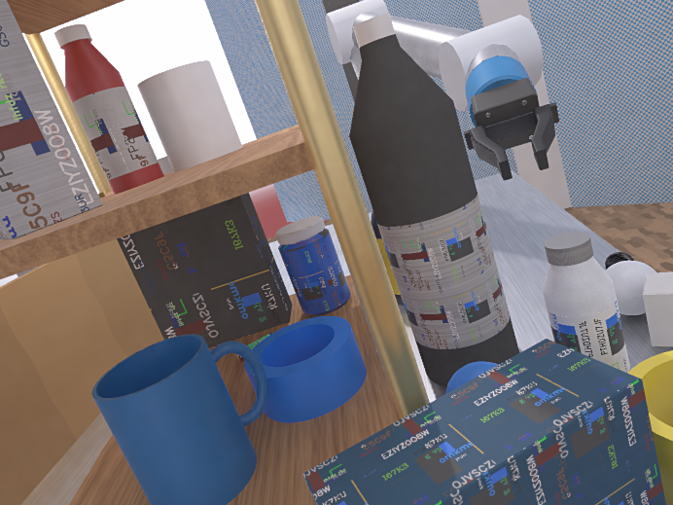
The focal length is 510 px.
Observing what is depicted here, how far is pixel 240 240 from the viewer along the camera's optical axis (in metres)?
0.646

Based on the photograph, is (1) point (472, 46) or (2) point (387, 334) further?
(1) point (472, 46)

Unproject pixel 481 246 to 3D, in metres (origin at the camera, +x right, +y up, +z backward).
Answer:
(0.118, 0.005, -0.416)

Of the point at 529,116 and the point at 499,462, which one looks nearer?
the point at 499,462

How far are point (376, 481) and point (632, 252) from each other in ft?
8.137

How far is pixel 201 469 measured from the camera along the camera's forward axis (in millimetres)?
369

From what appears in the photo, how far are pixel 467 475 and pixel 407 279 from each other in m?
0.223

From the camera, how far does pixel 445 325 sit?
0.426m

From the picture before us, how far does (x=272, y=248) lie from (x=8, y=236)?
2.770ft

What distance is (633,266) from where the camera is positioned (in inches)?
17.65

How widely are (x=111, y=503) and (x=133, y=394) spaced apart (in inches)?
6.05

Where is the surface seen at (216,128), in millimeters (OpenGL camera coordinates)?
(-121, 124, -508)

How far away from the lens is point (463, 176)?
1.314ft

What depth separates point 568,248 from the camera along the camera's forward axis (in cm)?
35.0

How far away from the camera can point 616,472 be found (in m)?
0.244

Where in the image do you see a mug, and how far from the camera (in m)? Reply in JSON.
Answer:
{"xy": [190, 114], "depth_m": 0.494}

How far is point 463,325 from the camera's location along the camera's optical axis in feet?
1.389

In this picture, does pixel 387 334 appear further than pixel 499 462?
Yes

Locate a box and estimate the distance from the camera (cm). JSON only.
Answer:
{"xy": [209, 273], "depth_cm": 65.7}
